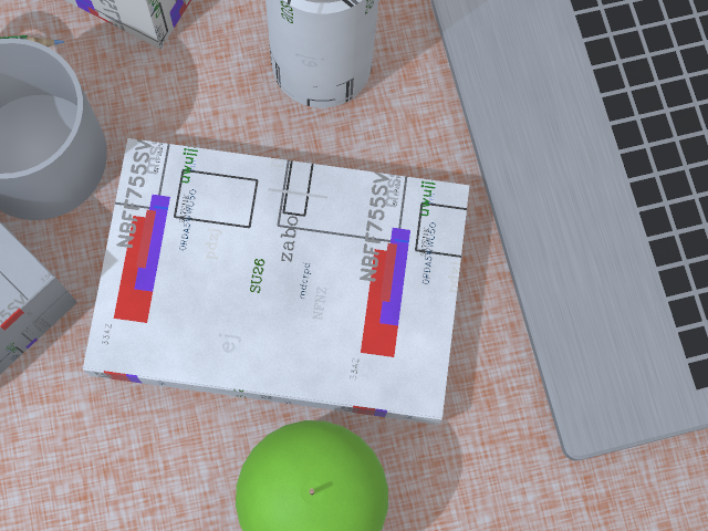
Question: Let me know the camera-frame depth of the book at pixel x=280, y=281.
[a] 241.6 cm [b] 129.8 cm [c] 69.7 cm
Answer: [c] 69.7 cm

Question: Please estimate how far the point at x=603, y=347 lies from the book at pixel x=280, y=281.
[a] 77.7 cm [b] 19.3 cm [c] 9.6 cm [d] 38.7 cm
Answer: [b] 19.3 cm

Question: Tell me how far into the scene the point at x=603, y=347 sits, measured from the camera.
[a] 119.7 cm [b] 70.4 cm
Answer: [b] 70.4 cm

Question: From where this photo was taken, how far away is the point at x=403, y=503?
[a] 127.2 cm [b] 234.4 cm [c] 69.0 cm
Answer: [c] 69.0 cm

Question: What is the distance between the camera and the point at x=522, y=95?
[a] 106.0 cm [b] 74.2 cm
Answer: [b] 74.2 cm

